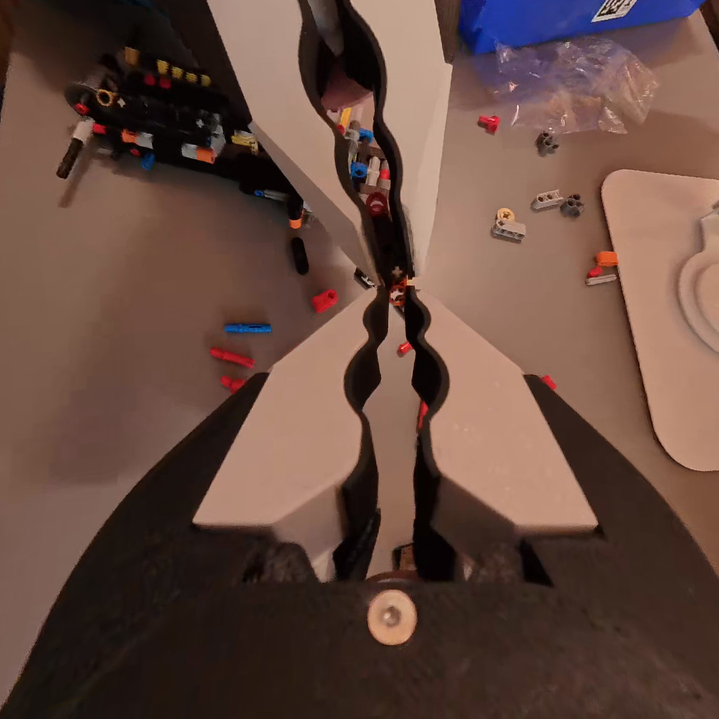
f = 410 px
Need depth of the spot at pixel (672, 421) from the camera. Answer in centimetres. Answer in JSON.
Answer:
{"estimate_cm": 25.1}
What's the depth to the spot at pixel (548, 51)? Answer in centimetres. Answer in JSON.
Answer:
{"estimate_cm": 31.7}
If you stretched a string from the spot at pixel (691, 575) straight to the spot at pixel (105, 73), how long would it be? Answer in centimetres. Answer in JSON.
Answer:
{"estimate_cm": 32.4}
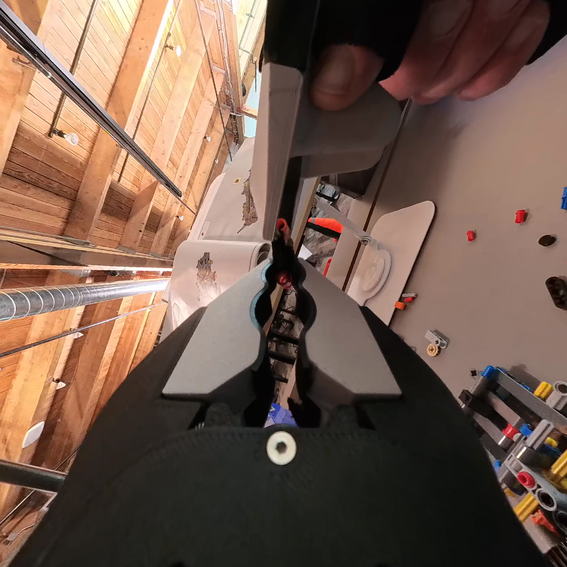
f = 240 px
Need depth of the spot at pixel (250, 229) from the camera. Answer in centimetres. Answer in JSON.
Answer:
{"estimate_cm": 36.6}
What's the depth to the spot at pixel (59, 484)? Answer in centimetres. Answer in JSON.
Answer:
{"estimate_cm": 72.3}
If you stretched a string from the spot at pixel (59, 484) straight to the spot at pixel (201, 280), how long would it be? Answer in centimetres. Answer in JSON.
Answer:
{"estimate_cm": 90.3}
